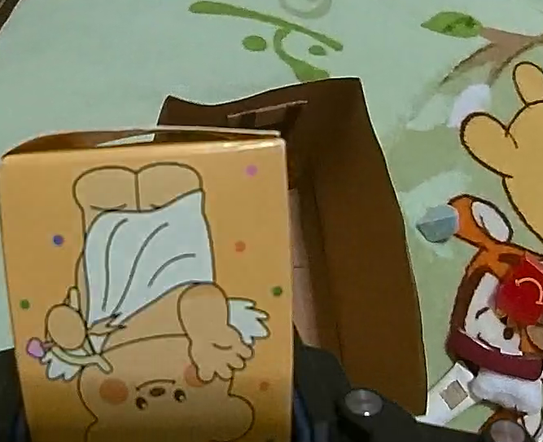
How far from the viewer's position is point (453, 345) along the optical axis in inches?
17.16

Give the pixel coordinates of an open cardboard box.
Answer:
[356, 235]

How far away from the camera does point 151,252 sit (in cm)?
7.7

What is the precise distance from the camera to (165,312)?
7.7 centimetres

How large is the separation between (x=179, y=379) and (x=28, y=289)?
28 mm

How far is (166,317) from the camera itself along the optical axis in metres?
0.08

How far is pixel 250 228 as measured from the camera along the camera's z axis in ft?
0.27

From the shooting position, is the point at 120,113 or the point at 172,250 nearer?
the point at 172,250

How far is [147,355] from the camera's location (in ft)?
0.25

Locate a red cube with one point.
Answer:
(525, 290)

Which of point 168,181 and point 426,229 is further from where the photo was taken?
point 426,229

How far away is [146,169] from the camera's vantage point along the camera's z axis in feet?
0.25

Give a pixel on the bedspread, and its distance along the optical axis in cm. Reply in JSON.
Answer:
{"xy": [216, 40], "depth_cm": 53.3}

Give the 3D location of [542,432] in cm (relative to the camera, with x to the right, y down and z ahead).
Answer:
(27.0, 20.3, 40.4)

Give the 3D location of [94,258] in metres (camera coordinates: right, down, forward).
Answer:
(-0.027, 0.006, 0.075)

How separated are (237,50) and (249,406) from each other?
0.50 m

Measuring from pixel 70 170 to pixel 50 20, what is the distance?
1.824 ft

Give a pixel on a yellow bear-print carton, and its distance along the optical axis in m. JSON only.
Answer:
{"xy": [148, 333], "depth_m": 0.076}

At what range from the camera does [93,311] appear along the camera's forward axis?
0.07m

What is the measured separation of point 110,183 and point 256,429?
48 mm
